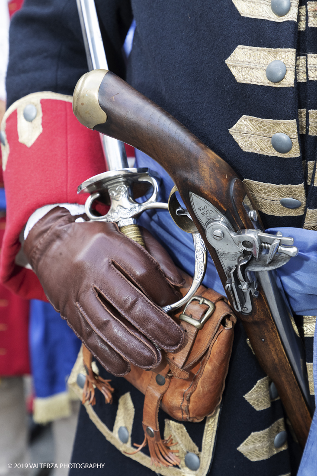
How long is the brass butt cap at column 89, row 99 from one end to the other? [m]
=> roughly 0.059 meters
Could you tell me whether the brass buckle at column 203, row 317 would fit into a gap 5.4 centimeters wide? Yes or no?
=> yes
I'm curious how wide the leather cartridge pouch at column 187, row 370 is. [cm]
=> roughly 16.4 centimeters
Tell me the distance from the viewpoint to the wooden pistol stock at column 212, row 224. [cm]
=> roughly 57.2 centimeters
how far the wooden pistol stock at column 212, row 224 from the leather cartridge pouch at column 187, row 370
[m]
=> roughly 0.176 meters
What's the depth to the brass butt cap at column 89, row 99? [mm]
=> roughly 573 millimeters
